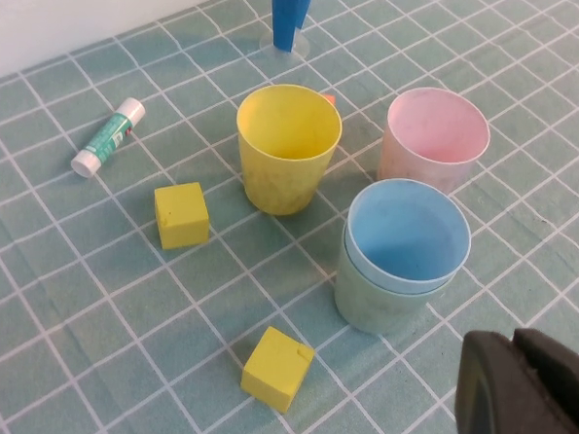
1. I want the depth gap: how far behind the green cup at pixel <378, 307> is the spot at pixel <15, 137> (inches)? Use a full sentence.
The spot at pixel <15, 137> is farther from the camera than the green cup at pixel <378, 307> by 4.6 inches.
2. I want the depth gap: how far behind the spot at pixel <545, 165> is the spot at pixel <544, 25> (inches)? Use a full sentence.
The spot at pixel <544, 25> is farther from the camera than the spot at pixel <545, 165> by 4.9 inches.
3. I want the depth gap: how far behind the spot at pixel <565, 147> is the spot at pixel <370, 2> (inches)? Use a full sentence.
The spot at pixel <370, 2> is farther from the camera than the spot at pixel <565, 147> by 3.8 inches.
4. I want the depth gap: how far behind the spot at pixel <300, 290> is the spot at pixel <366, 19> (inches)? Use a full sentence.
The spot at pixel <366, 19> is farther from the camera than the spot at pixel <300, 290> by 7.8 inches.
